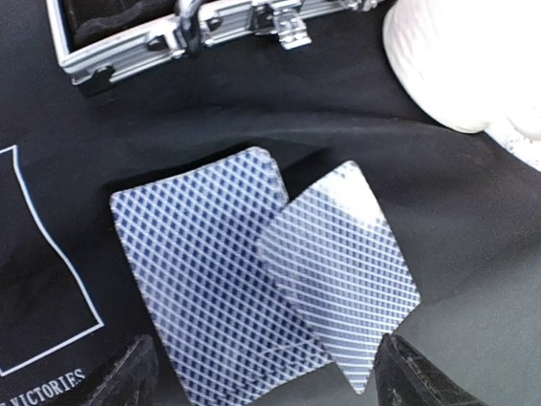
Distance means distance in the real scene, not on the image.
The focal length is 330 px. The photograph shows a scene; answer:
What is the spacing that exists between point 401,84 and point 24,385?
25.5 centimetres

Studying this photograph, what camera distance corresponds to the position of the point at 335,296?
0.12 m

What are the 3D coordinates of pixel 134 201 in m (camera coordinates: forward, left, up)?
(0.110, 0.049, 0.000)

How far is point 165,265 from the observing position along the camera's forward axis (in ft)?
0.36

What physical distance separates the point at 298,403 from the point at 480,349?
4.51 inches

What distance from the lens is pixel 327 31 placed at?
16.6cm

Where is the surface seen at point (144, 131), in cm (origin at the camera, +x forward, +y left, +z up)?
(12.4, 5.1, 2.9)

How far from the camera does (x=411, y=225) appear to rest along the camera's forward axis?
0.15m

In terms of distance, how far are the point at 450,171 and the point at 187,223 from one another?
14.0 cm

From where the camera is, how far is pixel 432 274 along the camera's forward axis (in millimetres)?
153

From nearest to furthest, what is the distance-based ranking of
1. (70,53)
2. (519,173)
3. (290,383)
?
(70,53)
(290,383)
(519,173)

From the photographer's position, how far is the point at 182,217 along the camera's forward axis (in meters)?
0.11

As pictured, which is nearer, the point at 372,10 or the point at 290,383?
the point at 290,383

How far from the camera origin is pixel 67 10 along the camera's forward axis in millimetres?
113

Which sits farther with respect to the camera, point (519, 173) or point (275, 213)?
point (519, 173)

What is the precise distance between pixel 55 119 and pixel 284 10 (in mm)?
120

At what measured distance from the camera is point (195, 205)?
115 mm

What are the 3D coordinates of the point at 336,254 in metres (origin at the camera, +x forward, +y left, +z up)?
(0.124, -0.026, -0.020)

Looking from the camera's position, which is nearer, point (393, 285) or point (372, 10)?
point (393, 285)

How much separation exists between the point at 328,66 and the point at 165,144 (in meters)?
0.10

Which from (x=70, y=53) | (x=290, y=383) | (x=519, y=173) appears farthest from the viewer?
(x=519, y=173)

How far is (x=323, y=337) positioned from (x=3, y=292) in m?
0.14

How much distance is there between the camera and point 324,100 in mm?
158
